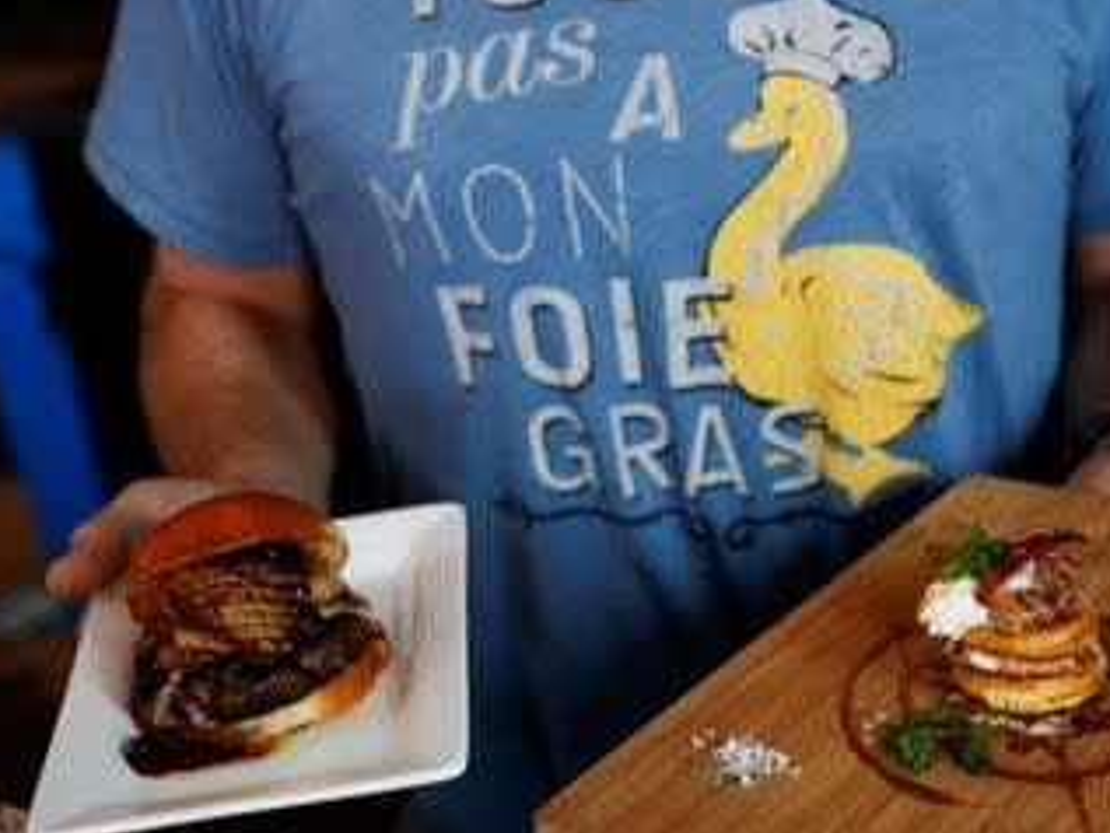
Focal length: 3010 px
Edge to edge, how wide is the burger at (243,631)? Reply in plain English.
Roughly 0.1 metres.
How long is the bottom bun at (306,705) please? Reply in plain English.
Estimated 0.1 metres.
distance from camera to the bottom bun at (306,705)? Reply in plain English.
Roughly 1.3 metres.
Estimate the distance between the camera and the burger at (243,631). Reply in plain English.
Its depth is about 1.3 metres.
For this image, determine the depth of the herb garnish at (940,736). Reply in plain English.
Roughly 1.1 metres from the viewpoint.
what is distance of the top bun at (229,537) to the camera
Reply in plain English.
The top bun at (229,537) sits about 1.3 metres away.
